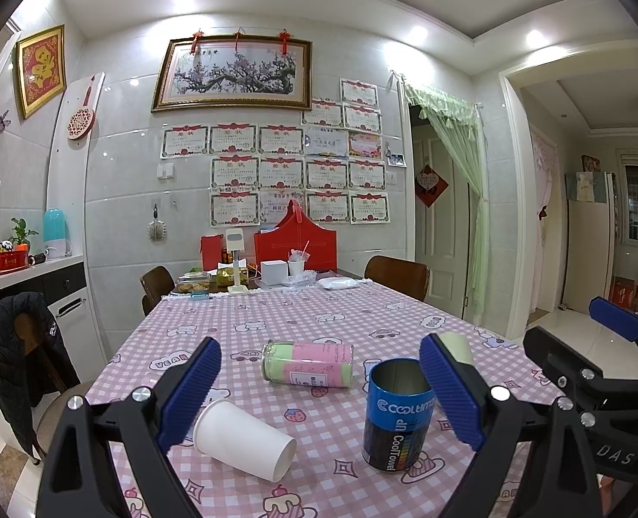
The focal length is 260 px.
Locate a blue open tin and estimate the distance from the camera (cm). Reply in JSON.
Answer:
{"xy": [399, 416], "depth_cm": 18.5}

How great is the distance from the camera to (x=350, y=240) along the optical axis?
5.288ft

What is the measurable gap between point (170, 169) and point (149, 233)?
36.9cm

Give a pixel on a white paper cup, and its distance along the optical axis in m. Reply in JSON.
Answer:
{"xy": [244, 440], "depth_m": 0.193}

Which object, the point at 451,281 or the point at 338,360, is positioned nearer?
the point at 338,360

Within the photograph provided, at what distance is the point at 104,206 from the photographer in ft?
3.66

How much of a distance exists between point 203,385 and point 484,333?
2.001 feet

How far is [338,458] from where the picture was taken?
8.89 inches

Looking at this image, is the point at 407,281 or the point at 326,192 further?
the point at 326,192

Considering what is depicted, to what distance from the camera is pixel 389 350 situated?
0.48 metres

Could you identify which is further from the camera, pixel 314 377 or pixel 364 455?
pixel 314 377

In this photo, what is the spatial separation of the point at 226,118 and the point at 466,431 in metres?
1.60

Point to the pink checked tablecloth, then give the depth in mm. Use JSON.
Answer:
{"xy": [317, 485], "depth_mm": 188}

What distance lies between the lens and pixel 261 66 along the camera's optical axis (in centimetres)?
128.0

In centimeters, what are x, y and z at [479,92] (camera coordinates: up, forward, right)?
(158.6, 178.6, 150.7)

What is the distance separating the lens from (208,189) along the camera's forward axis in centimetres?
131.6

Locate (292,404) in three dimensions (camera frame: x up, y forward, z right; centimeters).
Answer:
(-20.3, 33.0, -3.8)

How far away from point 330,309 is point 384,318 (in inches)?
6.36

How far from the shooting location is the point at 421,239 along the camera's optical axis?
8.151ft

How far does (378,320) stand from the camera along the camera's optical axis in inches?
25.46
